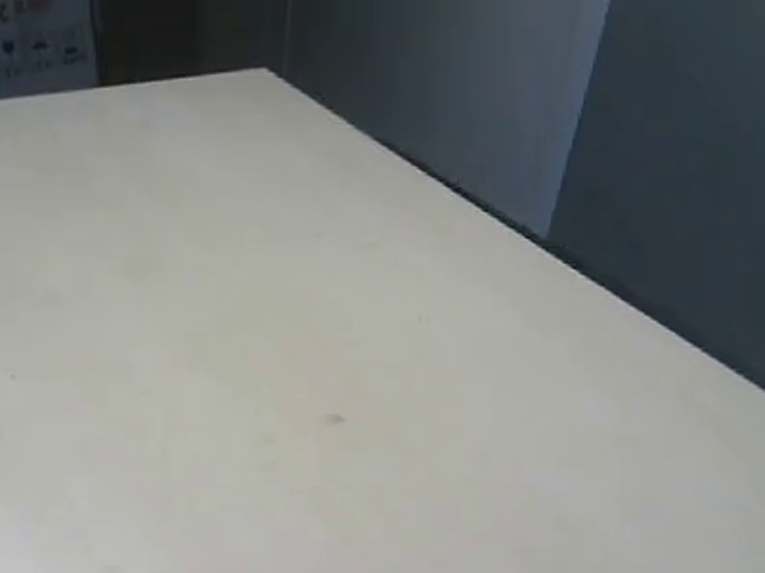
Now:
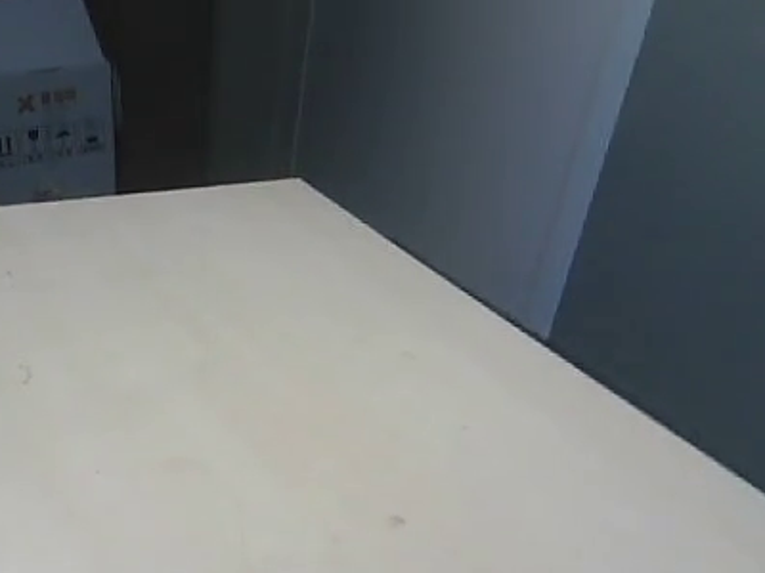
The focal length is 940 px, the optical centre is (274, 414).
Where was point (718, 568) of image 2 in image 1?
[687, 455]
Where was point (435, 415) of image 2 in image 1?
[390, 307]
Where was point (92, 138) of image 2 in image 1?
[72, 49]
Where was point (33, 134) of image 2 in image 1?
[8, 47]
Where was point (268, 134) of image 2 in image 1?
[258, 35]
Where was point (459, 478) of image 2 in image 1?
[411, 371]
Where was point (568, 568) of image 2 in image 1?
[522, 460]
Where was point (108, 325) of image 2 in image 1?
[42, 227]
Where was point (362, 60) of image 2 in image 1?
out of view
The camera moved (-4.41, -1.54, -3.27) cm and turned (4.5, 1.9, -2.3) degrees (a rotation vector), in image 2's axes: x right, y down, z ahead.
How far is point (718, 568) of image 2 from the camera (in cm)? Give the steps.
In image 1: (687, 455)
Lens distortion: small
With the camera's turn undone = (687, 455) rotated by (-4.5, -1.9, 2.3) degrees = (650, 544)
Shift in x = 650 - 718 = -68 px
Pixels from centre = 650 - 274 = 376 px
Depth = (focal length * move right - pixels from centre * move ahead) / shift = (940 * (-4.41) - 376 * (-3.27)) / (-68) = (-4145.4 - (-1229.52)) / (-68) = -2915.88 / (-68) = 42.9 cm
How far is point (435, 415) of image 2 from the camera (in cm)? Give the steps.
In image 1: (390, 307)
Lens distortion: small
With the camera's turn undone = (390, 307) rotated by (-4.5, -1.9, 2.3) degrees = (361, 386)
Shift in x = 361 - 435 = -74 px
Pixels from centre = 361 - 274 = 87 px
Depth = (focal length * move right - pixels from centre * move ahead) / shift = (940 * (-4.41) - 87 * (-3.27)) / (-74) = (-4145.4 - (-284.49)) / (-74) = -3860.91 / (-74) = 52.2 cm
